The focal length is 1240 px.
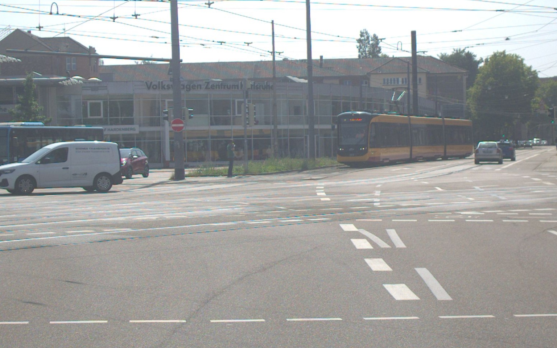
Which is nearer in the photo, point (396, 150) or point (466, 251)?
point (466, 251)

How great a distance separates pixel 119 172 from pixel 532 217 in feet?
71.5

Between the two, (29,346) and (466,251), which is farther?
(466,251)

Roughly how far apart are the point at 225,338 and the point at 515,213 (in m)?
16.2

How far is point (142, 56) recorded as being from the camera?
55.9 meters

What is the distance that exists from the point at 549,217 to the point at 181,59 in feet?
108

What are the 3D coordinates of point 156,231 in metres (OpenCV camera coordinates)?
(-2.13, 0.99, 21.55)

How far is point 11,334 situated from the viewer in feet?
34.0

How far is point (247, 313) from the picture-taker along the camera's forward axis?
11.7 m

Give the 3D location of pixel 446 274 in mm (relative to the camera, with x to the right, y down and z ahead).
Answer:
(2046, 1220, 15194)

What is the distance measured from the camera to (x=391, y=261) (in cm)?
1672

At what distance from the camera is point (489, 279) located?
14.7 m

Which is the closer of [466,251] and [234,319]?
[234,319]

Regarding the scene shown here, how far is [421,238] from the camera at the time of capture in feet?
64.8

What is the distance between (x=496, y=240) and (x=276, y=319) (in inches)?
364

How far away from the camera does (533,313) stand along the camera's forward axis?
11.7m

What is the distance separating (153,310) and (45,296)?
1744mm

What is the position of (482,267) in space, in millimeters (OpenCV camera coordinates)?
(2617, 1190, 16015)

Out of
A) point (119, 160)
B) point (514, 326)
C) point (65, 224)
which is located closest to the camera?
point (514, 326)

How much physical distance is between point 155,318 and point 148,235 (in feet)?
30.6

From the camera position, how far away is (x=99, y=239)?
19.9m

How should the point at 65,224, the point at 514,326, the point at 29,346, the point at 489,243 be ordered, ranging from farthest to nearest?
the point at 65,224
the point at 489,243
the point at 514,326
the point at 29,346

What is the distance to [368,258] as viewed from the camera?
680 inches
